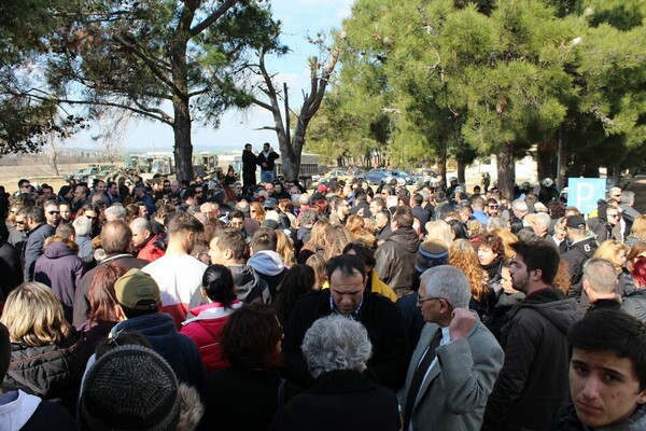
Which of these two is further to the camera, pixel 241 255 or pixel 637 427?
pixel 241 255

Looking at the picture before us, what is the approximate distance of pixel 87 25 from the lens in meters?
13.6

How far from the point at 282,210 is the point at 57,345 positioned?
651 centimetres

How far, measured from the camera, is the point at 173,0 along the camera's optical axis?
15.4m

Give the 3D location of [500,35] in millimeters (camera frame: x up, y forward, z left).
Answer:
(4163, 13562, -4088)

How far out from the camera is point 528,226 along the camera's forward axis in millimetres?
7398

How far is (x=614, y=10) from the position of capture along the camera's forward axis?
64.9ft

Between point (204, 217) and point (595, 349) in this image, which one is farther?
point (204, 217)

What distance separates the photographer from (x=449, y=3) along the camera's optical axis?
14.4 meters

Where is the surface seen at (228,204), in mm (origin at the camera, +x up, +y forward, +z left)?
(239, 12414, 1990)

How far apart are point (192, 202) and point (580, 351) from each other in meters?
9.50

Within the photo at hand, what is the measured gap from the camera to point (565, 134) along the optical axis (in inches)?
775

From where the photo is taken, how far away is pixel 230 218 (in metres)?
7.58

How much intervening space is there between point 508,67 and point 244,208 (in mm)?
7492

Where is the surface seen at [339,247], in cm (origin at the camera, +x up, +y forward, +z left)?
(-30, 547, -16)

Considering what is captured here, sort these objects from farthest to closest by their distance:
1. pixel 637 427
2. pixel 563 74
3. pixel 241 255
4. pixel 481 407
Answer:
pixel 563 74 → pixel 241 255 → pixel 481 407 → pixel 637 427

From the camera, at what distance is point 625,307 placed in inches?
162

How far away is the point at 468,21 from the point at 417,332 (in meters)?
10.9

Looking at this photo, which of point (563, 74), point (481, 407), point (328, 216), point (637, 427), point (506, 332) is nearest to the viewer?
point (637, 427)

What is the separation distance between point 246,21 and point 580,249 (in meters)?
12.7

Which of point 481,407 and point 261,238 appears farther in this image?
point 261,238

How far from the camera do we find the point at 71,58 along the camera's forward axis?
49.5ft

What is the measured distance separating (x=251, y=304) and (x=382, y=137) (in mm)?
25839
